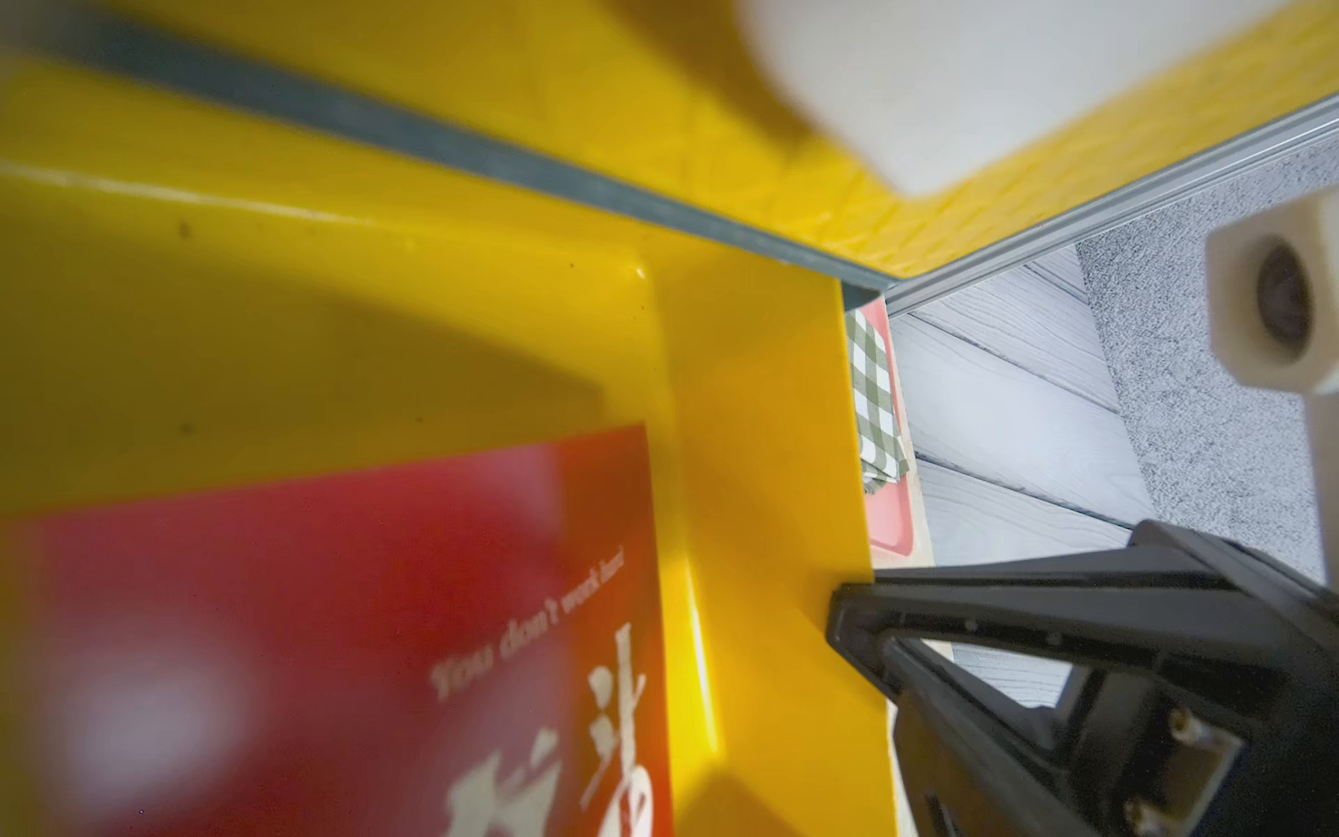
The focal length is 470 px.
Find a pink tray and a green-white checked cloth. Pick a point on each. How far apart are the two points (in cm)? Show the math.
Pink tray: pixel (890, 503), depth ≈ 48.3 cm
Green-white checked cloth: pixel (872, 379), depth ≈ 47.5 cm
Gap in the image plane ≈ 12.1 cm
Depth gap = 48.3 - 47.5 = 0.8 cm
Total distance = sqrt(gap in the image plane^2 + depth gap^2) = sqrt(12.1^2 + 0.8^2) = 12.1 cm
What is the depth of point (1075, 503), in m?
0.539
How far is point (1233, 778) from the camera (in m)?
0.073
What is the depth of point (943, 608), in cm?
9.9
